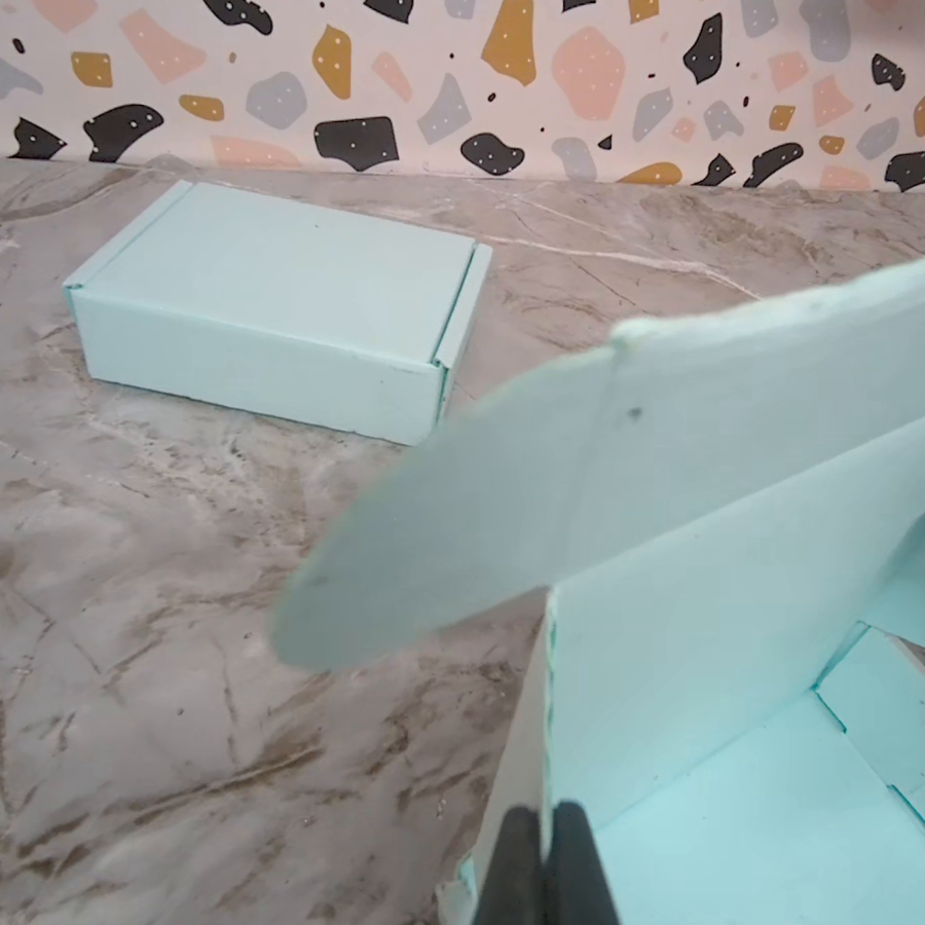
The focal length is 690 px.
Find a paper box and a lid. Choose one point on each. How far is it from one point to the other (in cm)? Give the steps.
Paper box: at (257, 303), depth: about 28.6 cm
Lid: at (353, 282), depth: about 30.8 cm
Offset in the image plane: about 3.6 cm
Depth offset = 30.8 - 28.6 = 2.2 cm
Straight-line distance = sqrt(offset in the image plane^2 + depth offset^2) = sqrt(3.6^2 + 2.2^2) = 4.2 cm
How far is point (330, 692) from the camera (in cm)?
22.6
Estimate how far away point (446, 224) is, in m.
0.44
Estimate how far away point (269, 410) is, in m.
0.30
